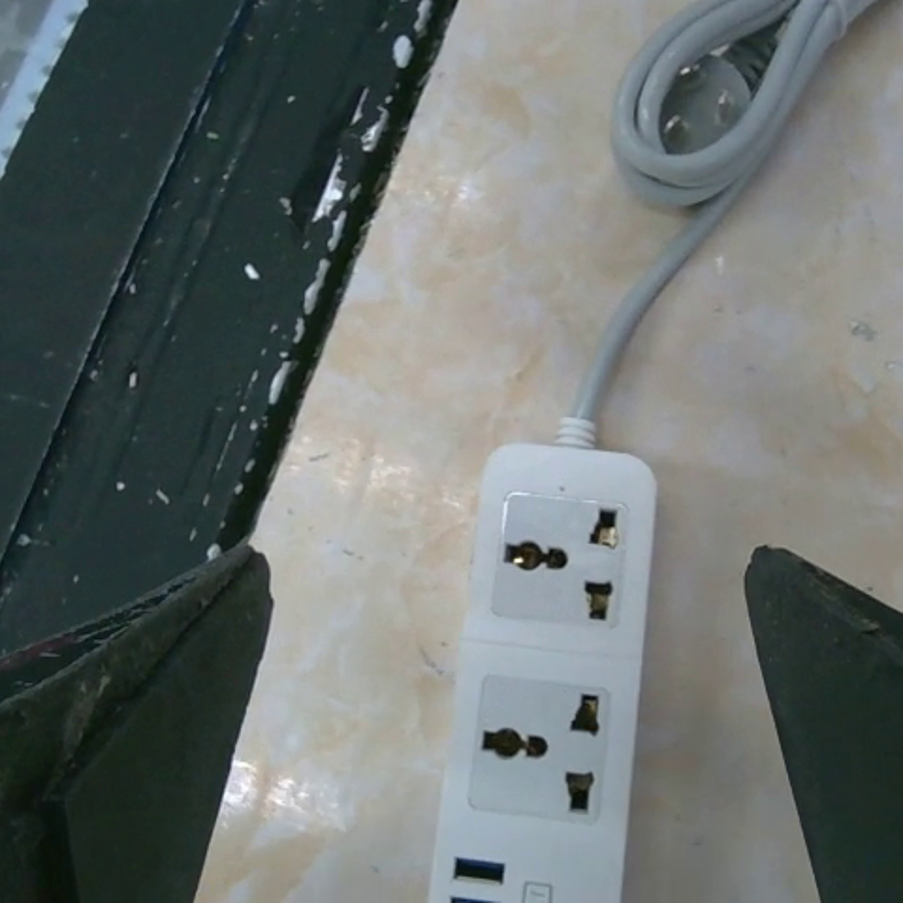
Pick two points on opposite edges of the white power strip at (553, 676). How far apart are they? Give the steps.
Physical span ≈ 4.7 cm
Endpoints: (460, 668), (640, 684)
Apparent span = √((640 - 460)² + (684 - 668)²) = 181 px
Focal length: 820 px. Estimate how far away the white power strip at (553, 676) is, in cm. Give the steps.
Depth = focal length × physical span / apparent span = 820 × 4.7 / 181 = 21.3 cm
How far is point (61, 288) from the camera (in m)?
0.26
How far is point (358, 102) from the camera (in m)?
0.28
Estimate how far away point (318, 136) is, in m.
0.28
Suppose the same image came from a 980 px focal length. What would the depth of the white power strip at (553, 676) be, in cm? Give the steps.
Depth = focal length × physical span / apparent span = 980 × 4.7 / 181 = 25.4 cm
